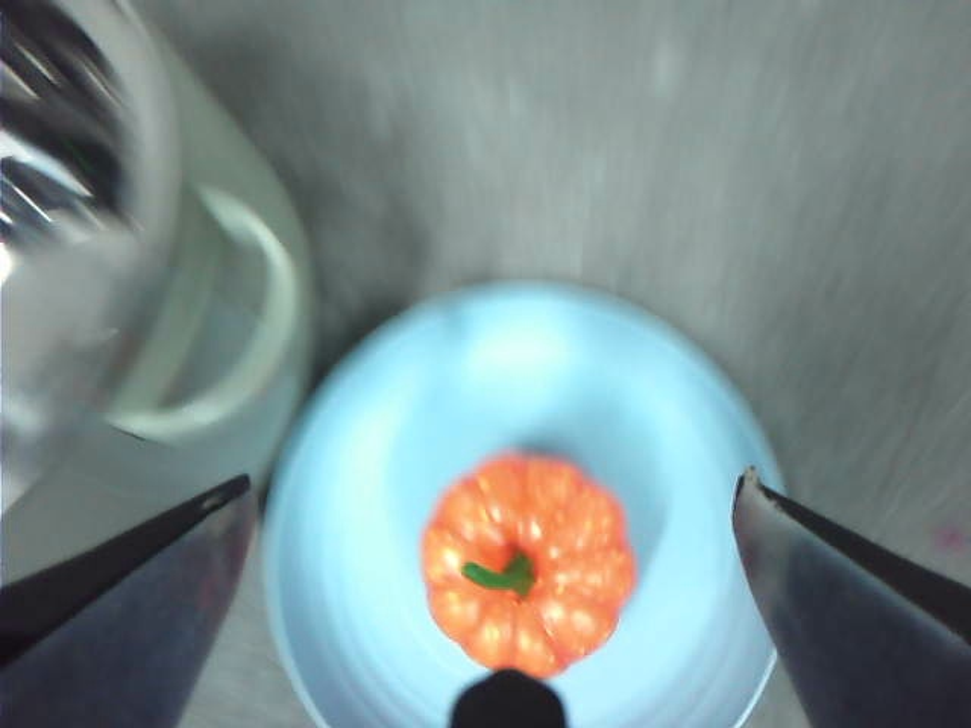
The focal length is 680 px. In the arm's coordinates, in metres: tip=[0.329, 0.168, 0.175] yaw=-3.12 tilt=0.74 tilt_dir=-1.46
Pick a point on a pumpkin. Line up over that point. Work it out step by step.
Pumpkin: pixel (527, 563)
Spot straight below the gripper: (518, 550)
Gap right in the picture ≈ 0.002 m
Gap up in the picture ≈ -0.004 m
Picture right, in the arm's axes = (cos(yaw), sin(yaw)) = (cos(-3.12), sin(-3.12)) = (-1.000, -0.022)
Picture up, in the arm's axes = (-sin(yaw), cos(yaw)) = (0.022, -1.000)
Move = gap right × picture right + gap up × picture up = 0.002 × (-1.000, -0.022) + (-0.004) × (0.022, -1.000) = (-0.002, 0.004) m
Target = tip + move = (0.329, 0.168) + (-0.002, 0.004) = (0.327, 0.172) m
Distance to move = √((-0.002)² + 0.004²) = 0.004 m
Lined up before the move (within 0.02 m)? 0.004 < 0.02, so yes
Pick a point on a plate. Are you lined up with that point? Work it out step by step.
Plate: pixel (486, 366)
Spot straight below the gripper: (518, 550)
Gap right in the picture ≈ -0.017 m
Gap up in the picture ≈ 0.085 m
Picture right, in the arm's axes = (cos(yaw), sin(yaw)) = (cos(-3.12), sin(-3.12)) = (-1.000, -0.022)
Picture up, in the arm's axes = (-sin(yaw), cos(yaw)) = (0.022, -1.000)
Move = gap right × picture right + gap up × picture up = -0.017 × (-1.000, -0.022) + 0.085 × (0.022, -1.000) = (0.019, -0.085) m
Target = tip + move = (0.329, 0.168) + (0.019, -0.085) = (0.348, 0.083) m
Distance to move = √(0.019² + (-0.085)²) = 0.087 m
Lined up (within 0.02 m)? 0.087 ≥ 0.02, so no
